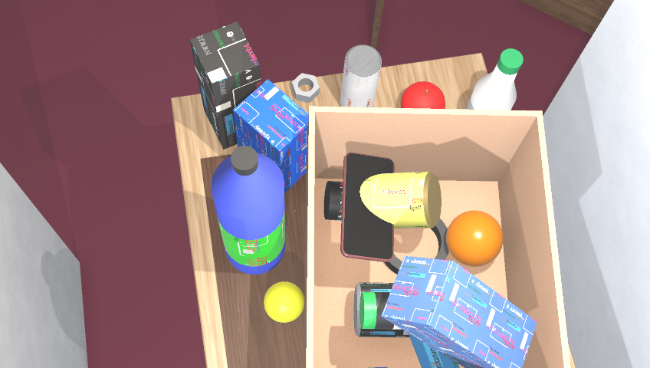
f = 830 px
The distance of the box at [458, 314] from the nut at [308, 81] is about fifty-two centimetres.
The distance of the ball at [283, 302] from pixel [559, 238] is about seventy-seven centimetres.
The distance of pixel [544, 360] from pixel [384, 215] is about twenty-seven centimetres.
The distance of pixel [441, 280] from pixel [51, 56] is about one hundred fifty-seven centimetres.
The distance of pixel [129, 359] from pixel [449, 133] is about one hundred eight centimetres.
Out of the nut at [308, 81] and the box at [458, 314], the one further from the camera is the nut.
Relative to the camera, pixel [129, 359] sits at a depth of one hundred eighty-six centimetres.
